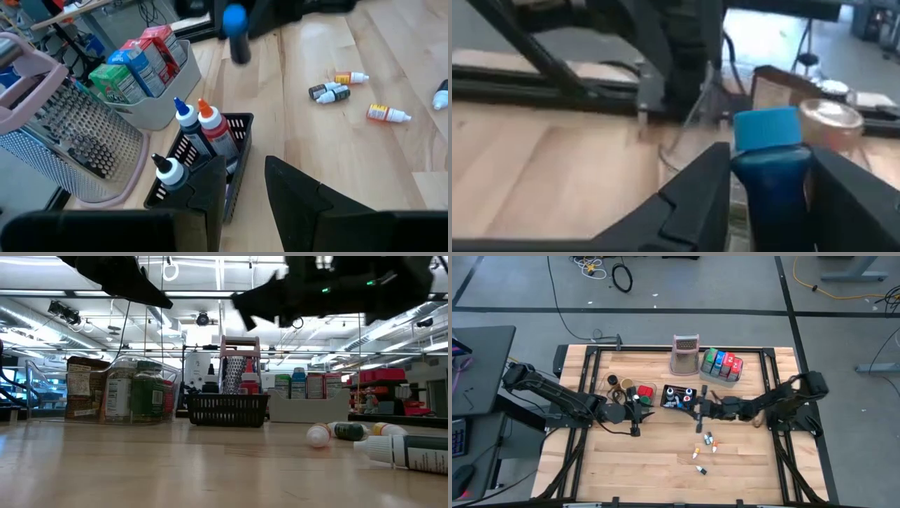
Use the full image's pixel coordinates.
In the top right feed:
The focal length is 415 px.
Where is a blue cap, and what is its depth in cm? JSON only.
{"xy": [769, 131], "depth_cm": 9.8}
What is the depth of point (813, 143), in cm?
36.6
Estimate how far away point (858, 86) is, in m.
3.646
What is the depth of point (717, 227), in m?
0.081
